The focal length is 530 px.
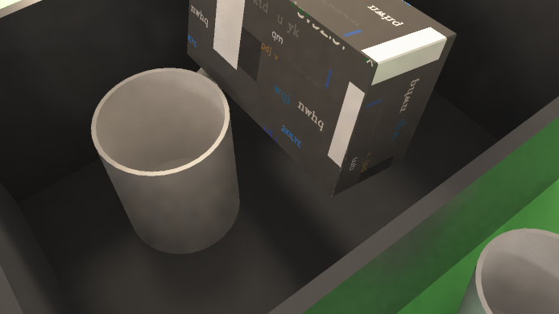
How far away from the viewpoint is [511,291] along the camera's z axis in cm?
36.7

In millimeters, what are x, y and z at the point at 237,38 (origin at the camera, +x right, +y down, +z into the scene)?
(-27, -76, 341)

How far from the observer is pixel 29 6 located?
32.6 centimetres

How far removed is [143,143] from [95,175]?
0.065 meters

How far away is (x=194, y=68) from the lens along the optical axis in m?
0.462

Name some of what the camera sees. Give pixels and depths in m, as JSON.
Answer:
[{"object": "mug", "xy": [168, 138], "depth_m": 0.432}, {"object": "box", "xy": [313, 53], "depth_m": 0.287}]

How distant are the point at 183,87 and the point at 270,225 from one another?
0.129m

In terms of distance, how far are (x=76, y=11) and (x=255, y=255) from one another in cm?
21.7

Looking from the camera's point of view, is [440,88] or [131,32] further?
[440,88]

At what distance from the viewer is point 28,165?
41.5cm

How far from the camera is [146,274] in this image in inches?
15.84

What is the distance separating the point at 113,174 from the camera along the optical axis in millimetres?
336

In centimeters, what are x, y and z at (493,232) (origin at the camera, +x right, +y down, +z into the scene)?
(16.6, 5.8, 42.3)

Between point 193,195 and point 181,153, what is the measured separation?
0.109 metres

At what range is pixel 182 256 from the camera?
0.411m

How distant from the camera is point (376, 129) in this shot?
11.75 inches
